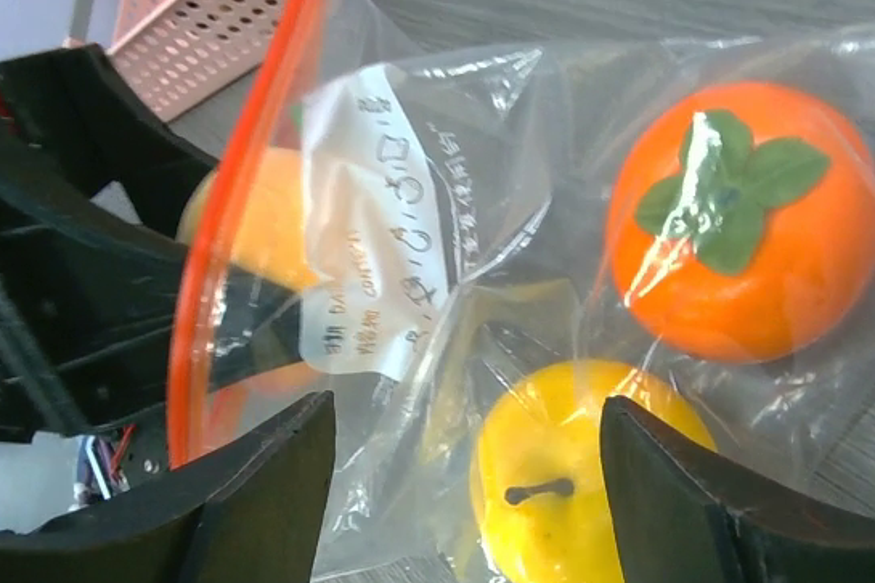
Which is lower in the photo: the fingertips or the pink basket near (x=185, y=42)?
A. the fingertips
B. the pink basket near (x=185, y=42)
A
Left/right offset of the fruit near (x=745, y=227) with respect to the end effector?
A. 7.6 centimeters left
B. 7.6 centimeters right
B
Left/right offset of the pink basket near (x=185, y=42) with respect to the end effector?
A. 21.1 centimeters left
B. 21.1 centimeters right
A
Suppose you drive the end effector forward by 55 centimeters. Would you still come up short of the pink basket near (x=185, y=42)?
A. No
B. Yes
A
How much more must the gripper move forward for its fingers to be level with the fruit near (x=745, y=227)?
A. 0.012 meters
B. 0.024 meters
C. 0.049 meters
C
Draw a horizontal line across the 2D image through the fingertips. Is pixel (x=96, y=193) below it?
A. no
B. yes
A
